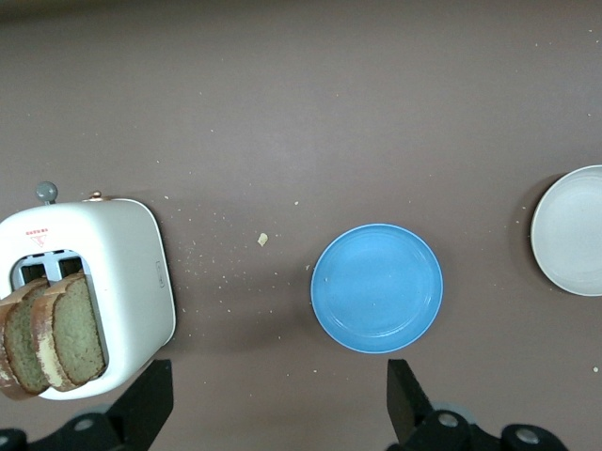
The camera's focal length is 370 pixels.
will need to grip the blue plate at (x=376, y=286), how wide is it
Approximately 199 mm.
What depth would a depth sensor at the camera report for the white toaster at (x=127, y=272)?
427 mm from the camera.
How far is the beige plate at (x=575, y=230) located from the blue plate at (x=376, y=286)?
They're about 308 mm apart.
